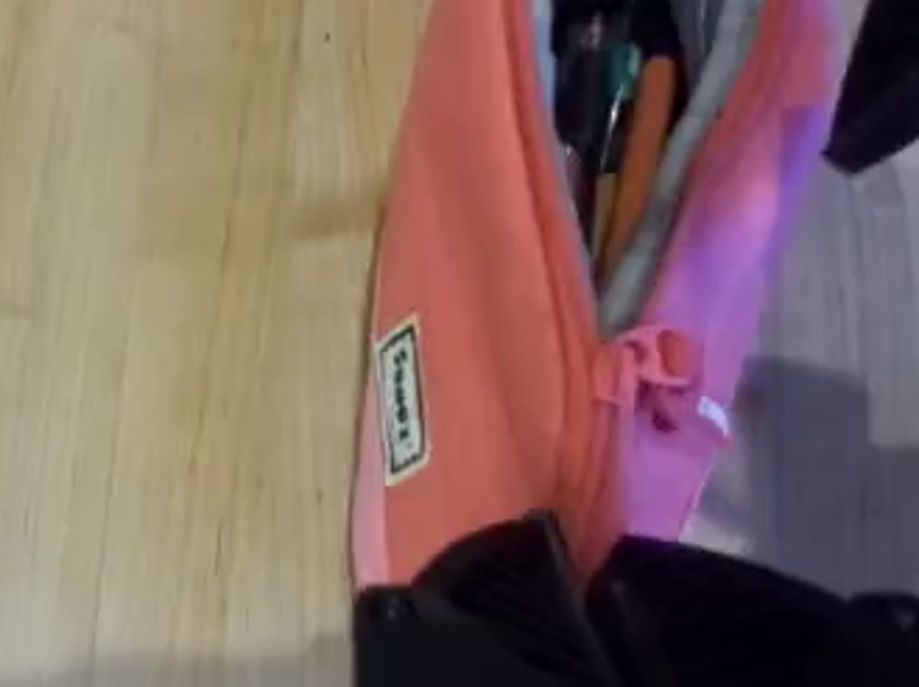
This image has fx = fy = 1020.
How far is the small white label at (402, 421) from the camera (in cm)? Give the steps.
Actual size: about 3.2 cm
Endpoints: (396, 329), (406, 476)
Apparent size = sqrt((406 - 396)^2 + (476 - 329)^2) = 147 px
Depth = focal length * actual size / apparent size = 1020 * 3.2 / 147 = 22.2 cm
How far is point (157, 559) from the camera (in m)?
0.28
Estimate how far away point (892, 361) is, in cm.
28.9
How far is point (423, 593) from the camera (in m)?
0.16
